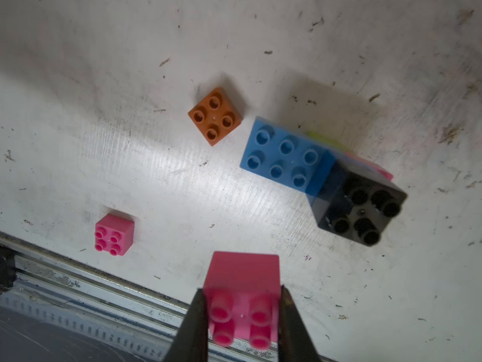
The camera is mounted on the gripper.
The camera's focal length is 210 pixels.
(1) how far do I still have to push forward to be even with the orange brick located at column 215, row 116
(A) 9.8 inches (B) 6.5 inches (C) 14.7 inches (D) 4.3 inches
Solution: D
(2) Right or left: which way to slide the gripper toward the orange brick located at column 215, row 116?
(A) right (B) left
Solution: B
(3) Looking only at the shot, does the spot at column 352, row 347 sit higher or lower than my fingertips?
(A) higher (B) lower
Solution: B
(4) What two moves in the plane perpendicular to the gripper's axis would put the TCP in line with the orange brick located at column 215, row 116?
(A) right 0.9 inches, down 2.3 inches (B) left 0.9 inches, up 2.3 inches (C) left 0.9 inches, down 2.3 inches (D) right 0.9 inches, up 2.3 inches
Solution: B
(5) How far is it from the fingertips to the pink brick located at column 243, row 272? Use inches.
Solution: 0.6 inches
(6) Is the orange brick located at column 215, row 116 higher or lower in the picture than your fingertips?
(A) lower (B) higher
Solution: B
